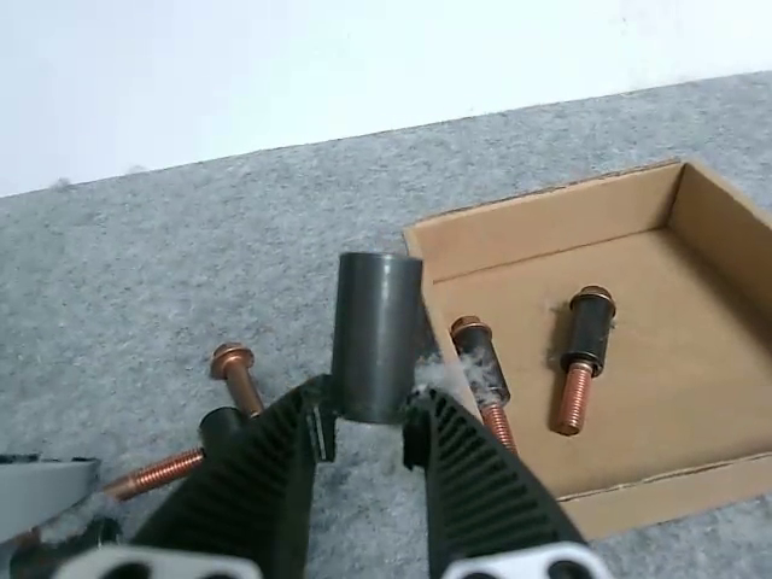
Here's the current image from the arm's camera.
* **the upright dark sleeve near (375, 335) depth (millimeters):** 123
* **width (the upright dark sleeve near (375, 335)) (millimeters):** 19
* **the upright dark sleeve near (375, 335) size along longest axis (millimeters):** 38
